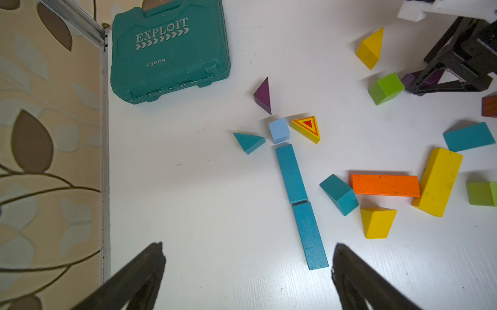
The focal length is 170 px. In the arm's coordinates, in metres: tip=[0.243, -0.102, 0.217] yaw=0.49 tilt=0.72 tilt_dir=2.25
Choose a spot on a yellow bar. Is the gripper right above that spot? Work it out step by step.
Yellow bar: at (444, 162)
Where the gripper would land: (268, 216)
Error right in the picture ≈ 0.256 m
Error up in the picture ≈ 0.073 m
Picture right, in the arm's axes = (cos(yaw), sin(yaw)) = (cos(0.49), sin(0.49)) = (0.882, 0.471)
Picture up, in the arm's axes = (-sin(yaw), cos(yaw)) = (-0.471, 0.882)
Move = error right × picture right + error up × picture up = 0.256 × (0.882, 0.471) + 0.073 × (-0.471, 0.882) = (0.191, 0.185) m
New position = tip + move = (0.243, -0.102) + (0.191, 0.185) = (0.434, 0.083) m
Length of the move = √(0.191² + 0.185²) = 0.266 m
Lined up (within 0.02 m)? 0.266 ≥ 0.02, so no
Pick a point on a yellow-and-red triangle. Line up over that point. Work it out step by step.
Yellow-and-red triangle: at (308, 123)
Where the gripper would land: (268, 216)
Error right in the picture ≈ 0.071 m
Error up in the picture ≈ 0.139 m
Picture right, in the arm's axes = (cos(yaw), sin(yaw)) = (cos(0.49), sin(0.49)) = (0.882, 0.471)
Picture up, in the arm's axes = (-sin(yaw), cos(yaw)) = (-0.471, 0.882)
Move = error right × picture right + error up × picture up = 0.071 × (0.882, 0.471) + 0.139 × (-0.471, 0.882) = (-0.003, 0.156) m
New position = tip + move = (0.243, -0.102) + (-0.003, 0.156) = (0.240, 0.054) m
Length of the move = √((-0.003)² + 0.156²) = 0.156 m
Lined up before the move (within 0.02 m)? 0.156 ≥ 0.02, so no
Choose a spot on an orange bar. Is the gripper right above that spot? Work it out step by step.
Orange bar: at (368, 184)
Where the gripper would land: (268, 216)
Error right in the picture ≈ 0.154 m
Error up in the picture ≈ 0.046 m
Picture right, in the arm's axes = (cos(yaw), sin(yaw)) = (cos(0.49), sin(0.49)) = (0.882, 0.471)
Picture up, in the arm's axes = (-sin(yaw), cos(yaw)) = (-0.471, 0.882)
Move = error right × picture right + error up × picture up = 0.154 × (0.882, 0.471) + 0.046 × (-0.471, 0.882) = (0.114, 0.113) m
New position = tip + move = (0.243, -0.102) + (0.114, 0.113) = (0.357, 0.011) m
Length of the move = √(0.114² + 0.113²) = 0.161 m
Lined up (within 0.02 m)? 0.161 ≥ 0.02, so no
